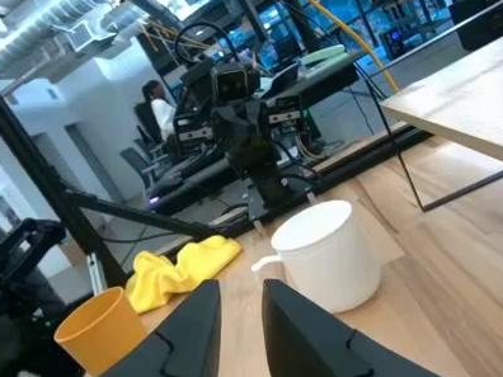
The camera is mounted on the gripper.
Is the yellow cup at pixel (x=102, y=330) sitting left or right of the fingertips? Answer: left
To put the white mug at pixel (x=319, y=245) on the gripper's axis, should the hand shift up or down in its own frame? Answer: down
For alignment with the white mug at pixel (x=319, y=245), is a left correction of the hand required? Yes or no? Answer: no
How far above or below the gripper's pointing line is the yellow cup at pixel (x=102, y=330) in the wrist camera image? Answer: down by 18.5 cm
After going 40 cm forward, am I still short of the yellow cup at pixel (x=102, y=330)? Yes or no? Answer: no
